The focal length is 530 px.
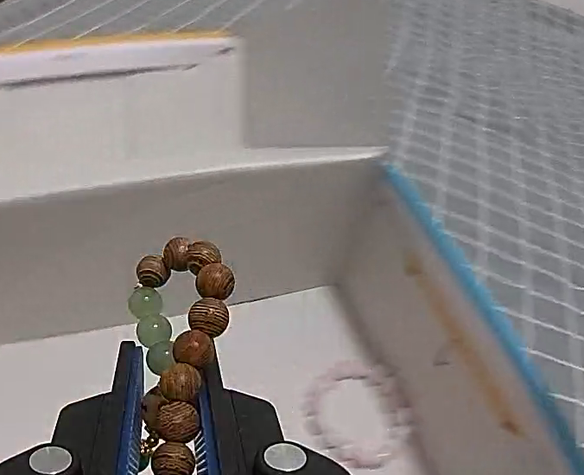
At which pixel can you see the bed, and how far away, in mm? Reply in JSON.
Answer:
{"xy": [556, 114], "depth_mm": 783}

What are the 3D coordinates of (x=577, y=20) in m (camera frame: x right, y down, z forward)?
(0.698, -0.484, 1.041)

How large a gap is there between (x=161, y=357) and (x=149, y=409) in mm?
16

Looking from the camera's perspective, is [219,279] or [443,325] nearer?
[219,279]

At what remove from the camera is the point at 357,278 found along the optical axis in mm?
373

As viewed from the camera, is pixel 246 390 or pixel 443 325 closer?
pixel 443 325

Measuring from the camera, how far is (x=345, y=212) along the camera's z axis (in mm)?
345

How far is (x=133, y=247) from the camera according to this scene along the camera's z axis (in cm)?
29.0

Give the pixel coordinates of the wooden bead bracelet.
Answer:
(181, 357)

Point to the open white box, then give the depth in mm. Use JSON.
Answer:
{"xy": [80, 271], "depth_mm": 284}

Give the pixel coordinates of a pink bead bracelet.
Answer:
(358, 415)

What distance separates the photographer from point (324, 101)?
0.385 metres

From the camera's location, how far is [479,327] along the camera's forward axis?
264mm

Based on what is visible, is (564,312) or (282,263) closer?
(282,263)

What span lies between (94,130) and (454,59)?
63.6 centimetres

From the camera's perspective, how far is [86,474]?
72mm

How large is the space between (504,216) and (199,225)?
1.200ft

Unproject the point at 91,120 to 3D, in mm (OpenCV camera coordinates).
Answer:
(-180, -108, 450)

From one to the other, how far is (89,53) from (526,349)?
1.497 feet

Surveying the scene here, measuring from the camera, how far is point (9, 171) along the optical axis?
1.376ft

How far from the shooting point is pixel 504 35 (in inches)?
37.37
